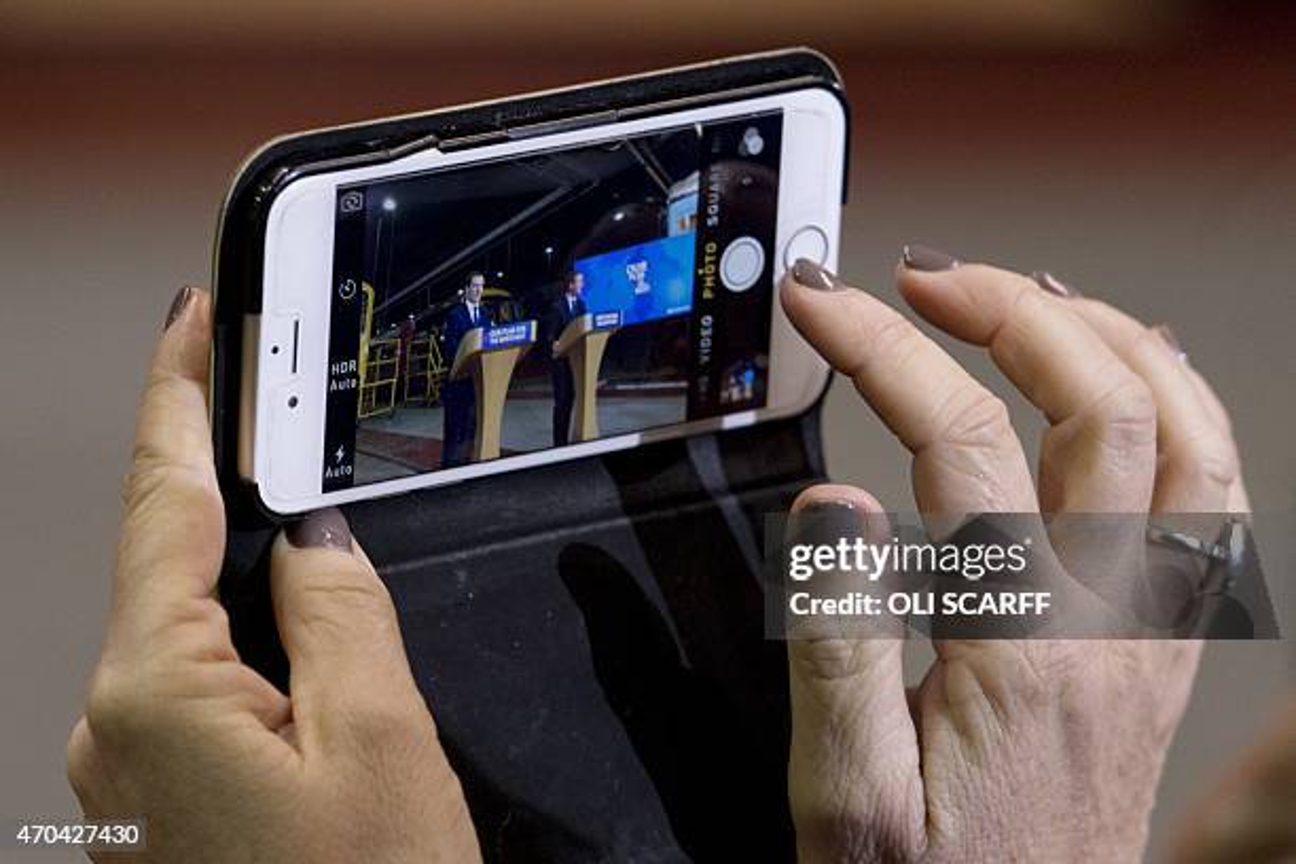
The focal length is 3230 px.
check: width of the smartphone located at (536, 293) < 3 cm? No
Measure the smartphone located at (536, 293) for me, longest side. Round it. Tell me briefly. The real-world length of the smartphone located at (536, 293) comes to approximately 13 cm.
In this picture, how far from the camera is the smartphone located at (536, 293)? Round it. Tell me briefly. The camera is separated from the smartphone located at (536, 293) by 68 cm.
